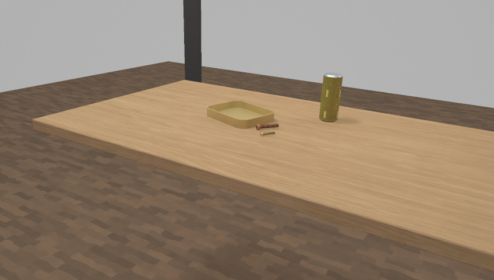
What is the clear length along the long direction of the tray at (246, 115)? 0.163 m.
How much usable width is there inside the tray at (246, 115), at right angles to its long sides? 0.130 m.
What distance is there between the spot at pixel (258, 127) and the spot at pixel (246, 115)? 0.123 m.
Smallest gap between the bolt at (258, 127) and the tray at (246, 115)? 0.015 m.
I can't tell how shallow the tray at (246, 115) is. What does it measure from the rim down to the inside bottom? 0.021 m.
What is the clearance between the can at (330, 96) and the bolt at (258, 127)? 0.150 m.
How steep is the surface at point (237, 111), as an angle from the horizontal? 0 deg.
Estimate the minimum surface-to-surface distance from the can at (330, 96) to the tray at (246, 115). 0.134 m.
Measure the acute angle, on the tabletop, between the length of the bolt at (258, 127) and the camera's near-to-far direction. 68 deg.
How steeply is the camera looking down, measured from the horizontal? 21 deg.
